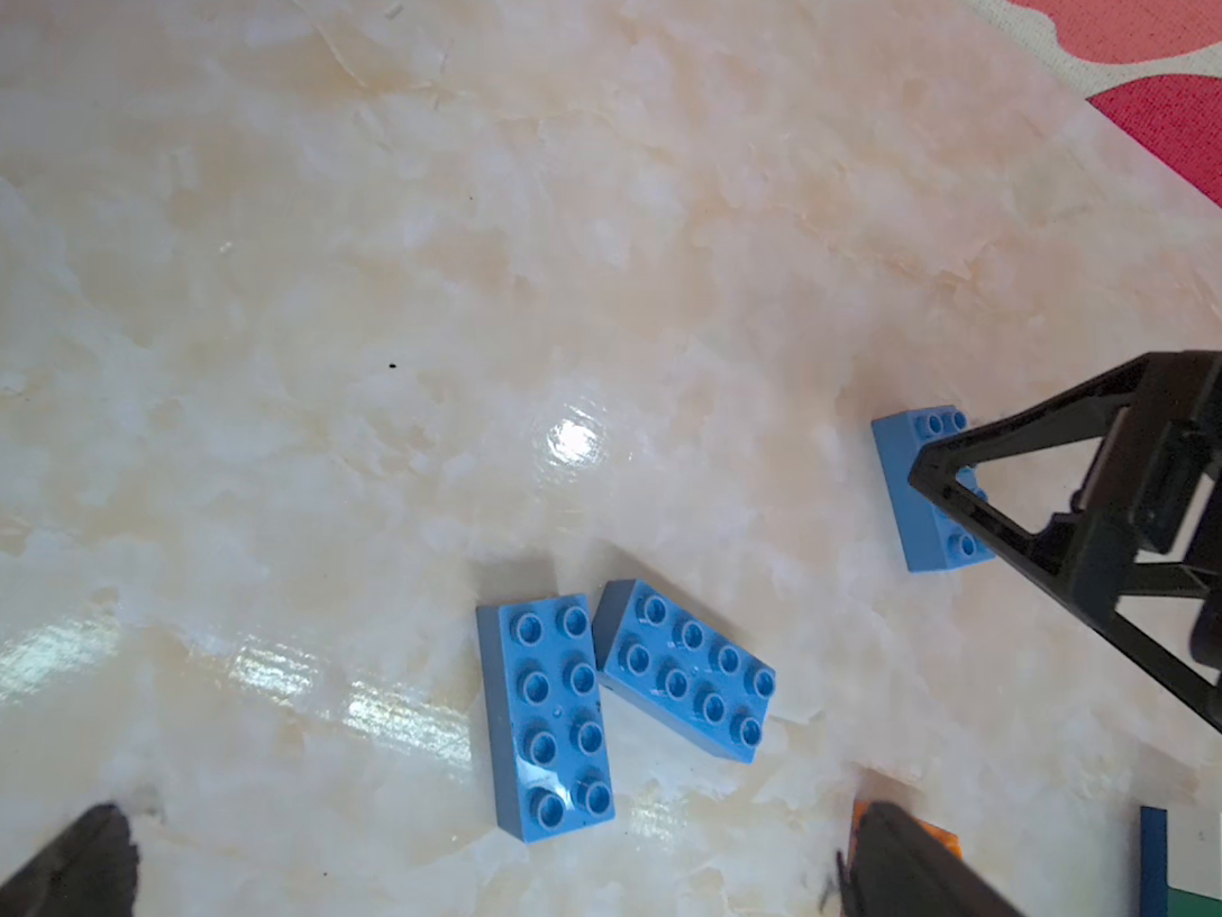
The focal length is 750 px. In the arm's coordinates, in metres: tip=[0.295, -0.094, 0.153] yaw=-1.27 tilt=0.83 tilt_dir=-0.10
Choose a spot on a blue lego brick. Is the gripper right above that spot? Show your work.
Blue lego brick: at (673, 665)
Going straight down, the gripper lands at: (308, 727)
Gap right in the picture ≈ 0.115 m
Gap up in the picture ≈ 0.016 m
Picture right, in the arm's axes = (cos(yaw), sin(yaw)) = (cos(-1.27), sin(-1.27)) = (0.296, -0.955)
Picture up, in the arm's axes = (-sin(yaw), cos(yaw)) = (0.955, 0.296)
Move = gap right · picture right + gap up · picture up = 0.115 · (0.296, -0.955) + 0.016 · (0.955, 0.296) = (0.049, -0.105) m
Target = tip + move = (0.295, -0.094) + (0.049, -0.105) = (0.344, -0.199) m
Length of the move = √(0.049² + (-0.105)²) = 0.116 m
Lined up (within 0.02 m)? 0.116 ≥ 0.02, so no
